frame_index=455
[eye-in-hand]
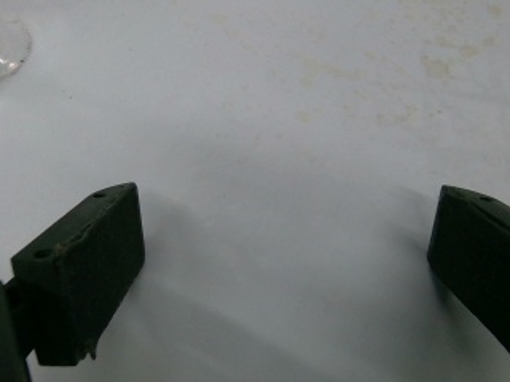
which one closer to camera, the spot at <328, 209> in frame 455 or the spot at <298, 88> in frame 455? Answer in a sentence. When the spot at <328, 209> in frame 455 and the spot at <298, 88> in frame 455 are compared by distance to the camera, the closer is the spot at <328, 209> in frame 455.
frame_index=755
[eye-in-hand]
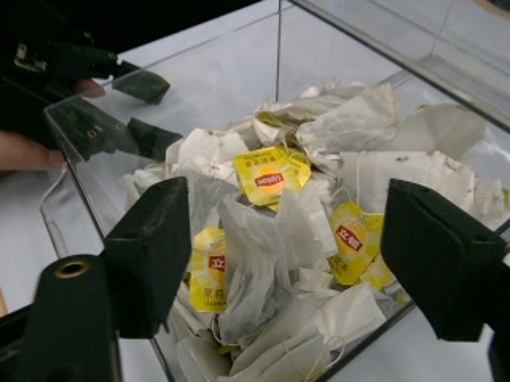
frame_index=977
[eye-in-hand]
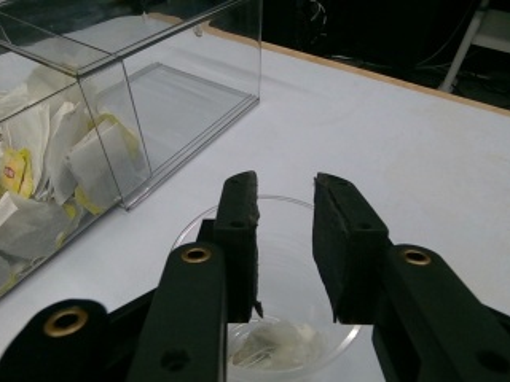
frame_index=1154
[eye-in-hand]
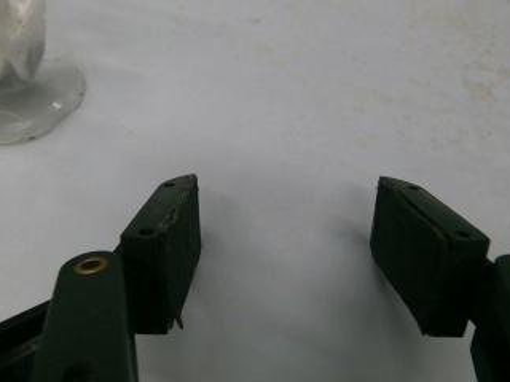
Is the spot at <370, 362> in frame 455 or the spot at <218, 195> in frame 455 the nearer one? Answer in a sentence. Measured from the camera, the closer of the spot at <370, 362> in frame 455 and the spot at <218, 195> in frame 455 is the spot at <370, 362> in frame 455.
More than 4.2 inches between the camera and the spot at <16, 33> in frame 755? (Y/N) Y
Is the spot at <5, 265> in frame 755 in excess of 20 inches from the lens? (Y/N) N
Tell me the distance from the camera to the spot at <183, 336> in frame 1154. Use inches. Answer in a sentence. From the lens, the spot at <183, 336> in frame 1154 is about 3.8 inches away.
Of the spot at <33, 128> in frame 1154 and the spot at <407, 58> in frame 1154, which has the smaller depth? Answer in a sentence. Comparing how far the spot at <33, 128> in frame 1154 and the spot at <407, 58> in frame 1154 are from the camera, the nearer is the spot at <33, 128> in frame 1154.
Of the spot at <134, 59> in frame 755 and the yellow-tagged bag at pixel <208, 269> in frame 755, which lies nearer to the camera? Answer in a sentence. The nearer to the camera, of the spot at <134, 59> in frame 755 and the yellow-tagged bag at pixel <208, 269> in frame 755, is the yellow-tagged bag at pixel <208, 269> in frame 755.
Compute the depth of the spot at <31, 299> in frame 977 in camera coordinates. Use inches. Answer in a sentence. The camera sees the spot at <31, 299> in frame 977 at a depth of 8.2 inches.
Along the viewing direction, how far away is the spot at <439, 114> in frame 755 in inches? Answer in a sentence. The picture puts the spot at <439, 114> in frame 755 at a depth of 5.7 inches.
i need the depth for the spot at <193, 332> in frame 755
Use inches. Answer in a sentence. The estimated depth of the spot at <193, 332> in frame 755 from the camera is 5.1 inches.
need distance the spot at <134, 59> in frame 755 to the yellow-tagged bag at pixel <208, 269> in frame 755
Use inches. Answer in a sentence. The distance separating the spot at <134, 59> in frame 755 and the yellow-tagged bag at pixel <208, 269> in frame 755 is roughly 10.8 inches.
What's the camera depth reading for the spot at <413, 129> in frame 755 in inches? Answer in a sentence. Measured from the camera, the spot at <413, 129> in frame 755 is 6.0 inches away.
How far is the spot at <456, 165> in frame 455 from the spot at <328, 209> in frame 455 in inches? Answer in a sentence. A string stretched from the spot at <456, 165> in frame 455 to the spot at <328, 209> in frame 455 would measure 1.9 inches.
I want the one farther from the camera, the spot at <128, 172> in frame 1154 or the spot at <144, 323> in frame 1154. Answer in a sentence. Given the spot at <128, 172> in frame 1154 and the spot at <144, 323> in frame 1154, the farther one from the lens is the spot at <128, 172> in frame 1154.
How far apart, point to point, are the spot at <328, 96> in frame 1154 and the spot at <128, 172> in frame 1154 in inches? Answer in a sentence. Measured point to point, the spot at <328, 96> in frame 1154 and the spot at <128, 172> in frame 1154 are 3.3 inches apart.
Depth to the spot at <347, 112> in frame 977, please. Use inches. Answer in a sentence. The distance from the camera to the spot at <347, 112> in frame 977 is 14.0 inches.
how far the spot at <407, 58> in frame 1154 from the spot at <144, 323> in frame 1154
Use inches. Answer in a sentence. distance from the spot at <407, 58> in frame 1154 to the spot at <144, 323> in frame 1154 is roughly 5.8 inches
